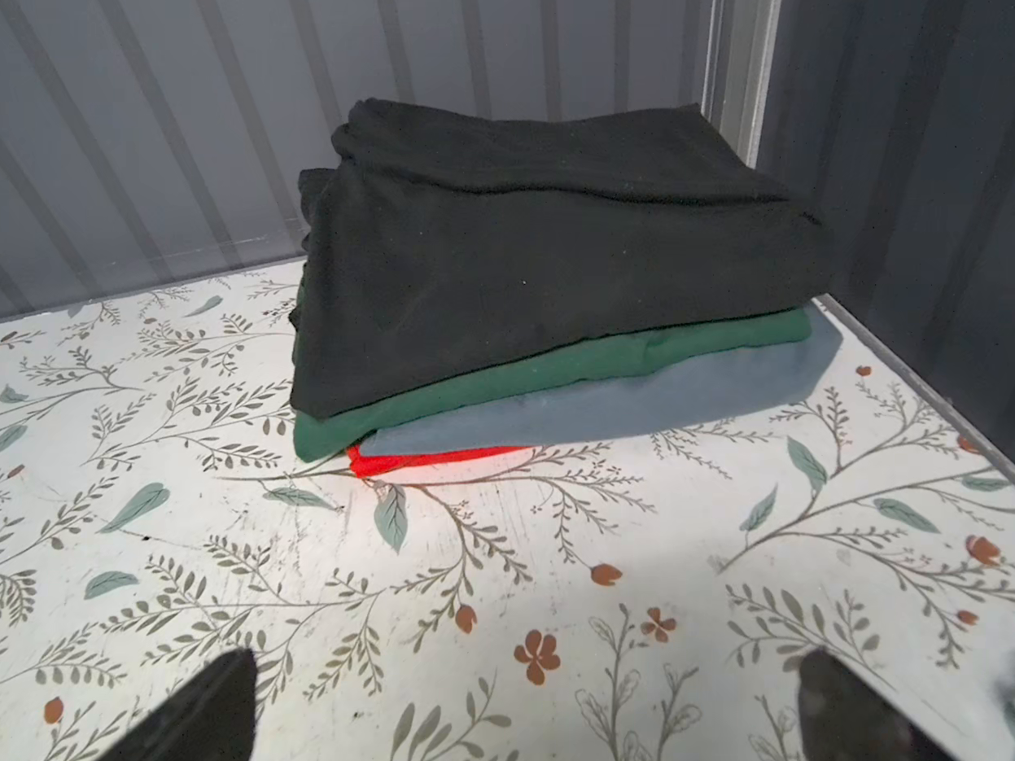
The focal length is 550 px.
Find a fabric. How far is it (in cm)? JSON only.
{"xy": [618, 356], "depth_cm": 22.9}
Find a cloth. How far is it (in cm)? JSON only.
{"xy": [504, 241], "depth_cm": 24.5}
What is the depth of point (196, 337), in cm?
36.5
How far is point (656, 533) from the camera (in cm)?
22.9
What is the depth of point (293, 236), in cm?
46.0
